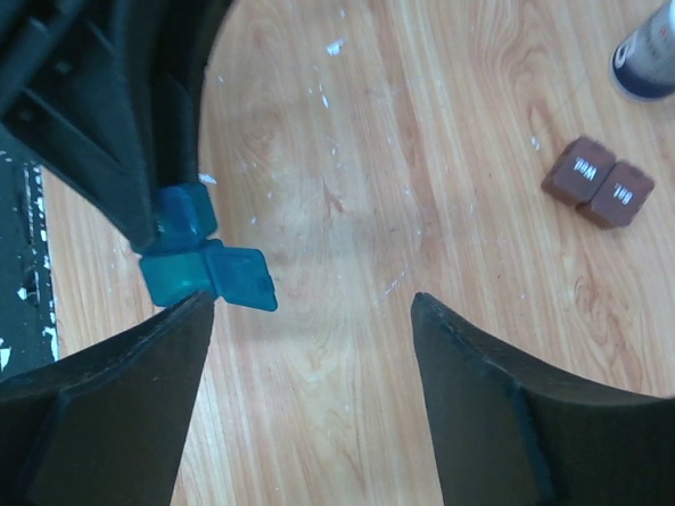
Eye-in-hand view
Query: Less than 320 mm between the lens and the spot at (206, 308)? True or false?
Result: True
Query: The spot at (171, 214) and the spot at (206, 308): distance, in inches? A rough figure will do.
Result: approx 3 in
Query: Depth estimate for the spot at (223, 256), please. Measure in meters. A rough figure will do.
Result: The camera is 0.21 m from the spot at (223, 256).
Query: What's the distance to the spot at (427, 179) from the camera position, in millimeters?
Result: The spot at (427, 179) sits about 310 mm away.
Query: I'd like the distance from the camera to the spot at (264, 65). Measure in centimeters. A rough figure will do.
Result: 32 cm, roughly.
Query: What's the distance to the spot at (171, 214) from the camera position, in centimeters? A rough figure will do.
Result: 20 cm or so.
